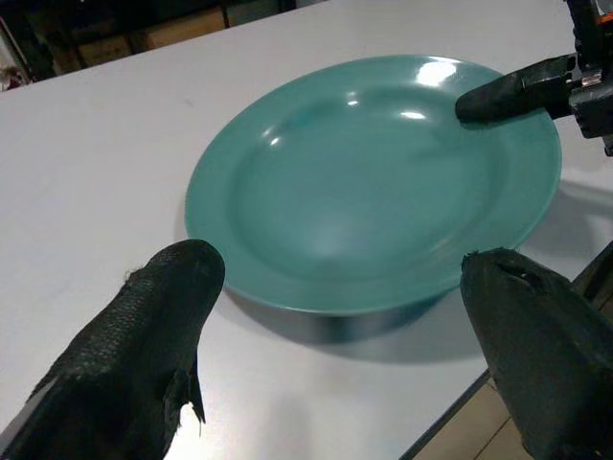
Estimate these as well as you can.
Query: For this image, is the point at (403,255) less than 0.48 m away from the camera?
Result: Yes.
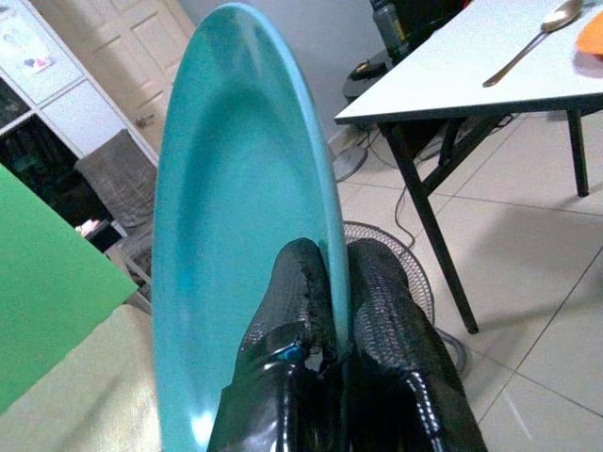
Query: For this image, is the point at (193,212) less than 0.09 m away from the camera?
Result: No.
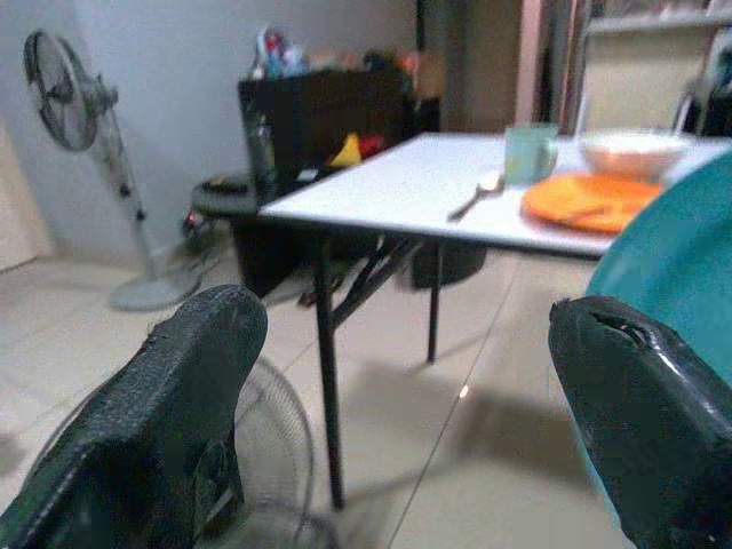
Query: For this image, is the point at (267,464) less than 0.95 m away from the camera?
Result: Yes.
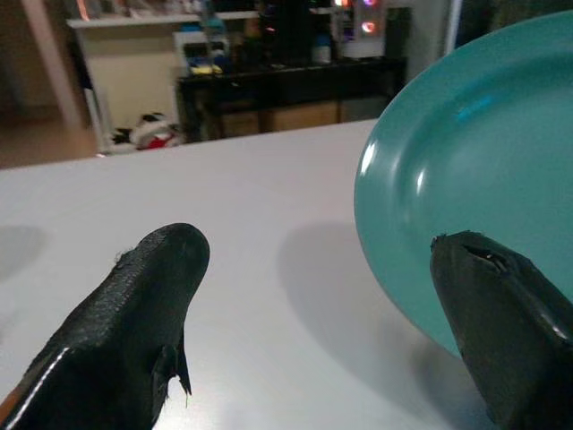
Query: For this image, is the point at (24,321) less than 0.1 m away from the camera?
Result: No.
